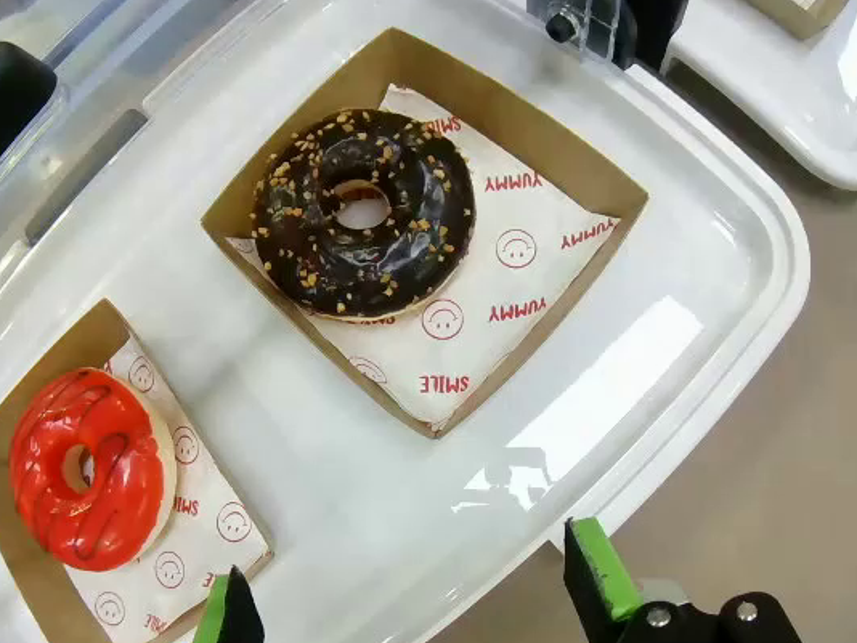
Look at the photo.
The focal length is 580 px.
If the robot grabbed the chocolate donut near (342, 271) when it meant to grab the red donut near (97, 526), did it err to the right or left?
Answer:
Right.
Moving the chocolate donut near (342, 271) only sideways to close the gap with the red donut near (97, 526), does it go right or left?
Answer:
Left.
